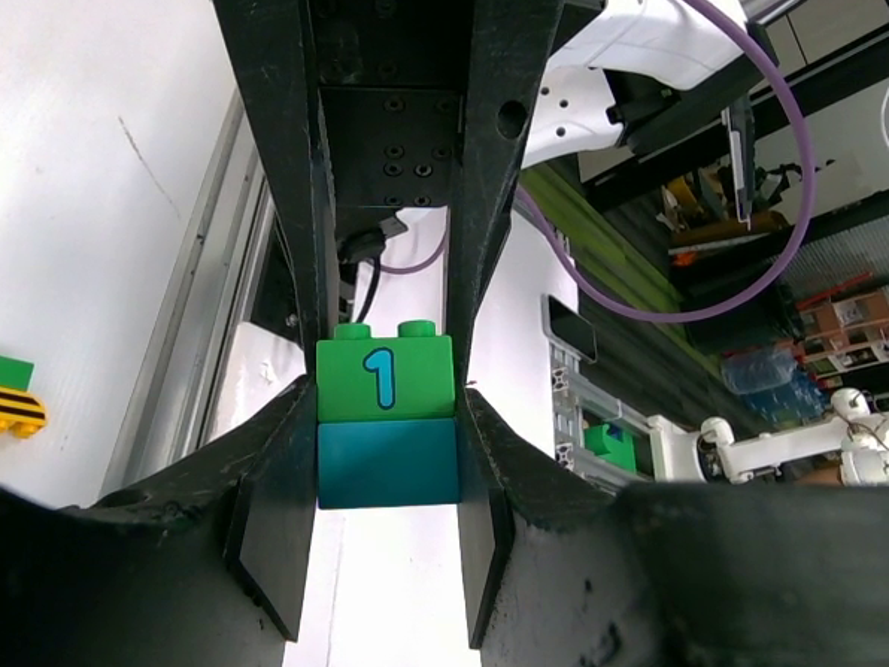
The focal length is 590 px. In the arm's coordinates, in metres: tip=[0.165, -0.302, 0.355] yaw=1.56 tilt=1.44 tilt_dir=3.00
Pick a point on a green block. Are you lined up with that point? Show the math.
Green block: pixel (373, 378)
Going straight down, the gripper lands at: (387, 396)
Error right in the picture ≈ -0.011 m
Error up in the picture ≈ -0.001 m
Picture right, in the arm's axes = (cos(yaw), sin(yaw)) = (cos(1.56), sin(1.56)) = (0.011, 1.000)
Picture up, in the arm's axes = (-sin(yaw), cos(yaw)) = (-1.000, 0.011)
Move = error right × picture right + error up × picture up = -0.011 × (0.011, 1.000) + (-0.001) × (-1.000, 0.011) = (0.001, -0.011) m
Goal = tip + move = (0.165, -0.302) + (0.001, -0.011) = (0.166, -0.313) m
Length of the move = √(0.001² + (-0.011)²) = 0.011 m
Lined up (within 0.02 m)? 0.011 < 0.02, so yes
